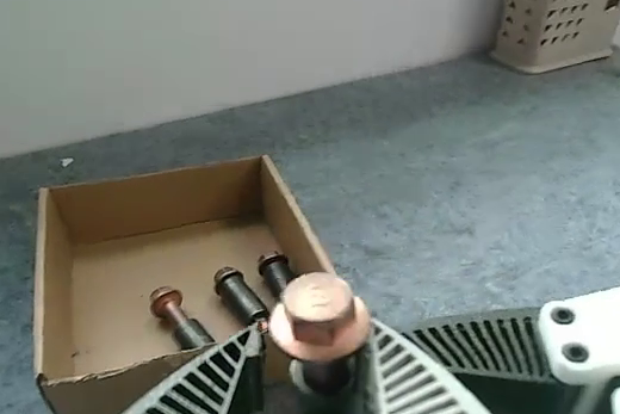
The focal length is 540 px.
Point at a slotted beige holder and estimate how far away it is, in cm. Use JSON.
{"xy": [562, 17], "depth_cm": 54.5}
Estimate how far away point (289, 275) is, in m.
0.334
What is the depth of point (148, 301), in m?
0.335
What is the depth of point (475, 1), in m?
0.576
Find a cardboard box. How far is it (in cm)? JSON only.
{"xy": [117, 240], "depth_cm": 37.7}
